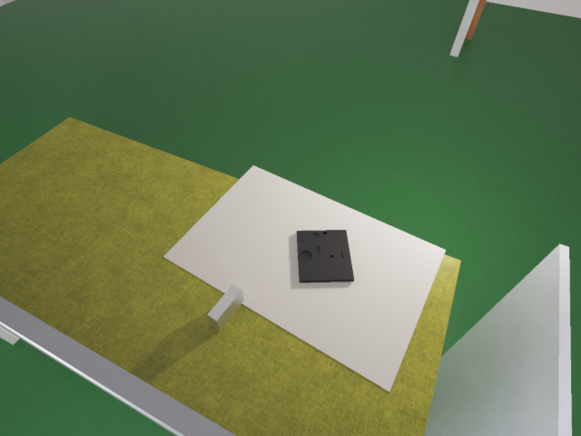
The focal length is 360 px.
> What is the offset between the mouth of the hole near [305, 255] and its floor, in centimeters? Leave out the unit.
0.5
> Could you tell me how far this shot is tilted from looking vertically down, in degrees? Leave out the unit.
39
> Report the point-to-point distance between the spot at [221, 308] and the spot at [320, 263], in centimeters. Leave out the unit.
29.1
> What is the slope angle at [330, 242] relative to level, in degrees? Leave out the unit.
0
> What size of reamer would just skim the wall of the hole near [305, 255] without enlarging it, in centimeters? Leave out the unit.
3.2
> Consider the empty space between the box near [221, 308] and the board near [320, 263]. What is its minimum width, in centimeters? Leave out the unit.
15.0
